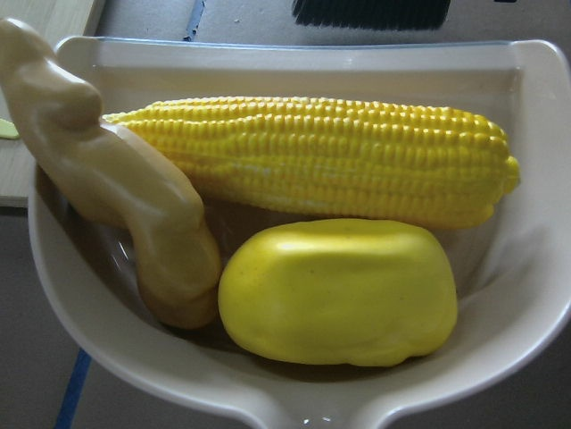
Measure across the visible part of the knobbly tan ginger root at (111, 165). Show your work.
Physical size ≈ 3.6 cm
Opposite edges: (68, 198), (143, 141)
Size in the image = √((143 − 68)² + (198 − 141)²) = 94 px
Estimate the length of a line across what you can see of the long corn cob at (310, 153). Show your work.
Physical size ≈ 4.6 cm
Opposite edges: (306, 213), (315, 98)
Size in the image = √((315 − 306)² + (213 − 98)²) = 115 px
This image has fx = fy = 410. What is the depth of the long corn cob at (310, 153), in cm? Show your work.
Depth = focal length × physical size ÷ size in the image = 410 × 4.6 ÷ 115 = 16.4 cm
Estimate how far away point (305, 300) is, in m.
0.14
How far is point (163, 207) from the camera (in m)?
0.14
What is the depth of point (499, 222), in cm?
20.0
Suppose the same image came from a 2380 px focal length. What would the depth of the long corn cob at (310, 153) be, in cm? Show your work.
Depth = focal length × physical size ÷ size in the image = 2380 × 4.6 ÷ 115 = 95.2 cm
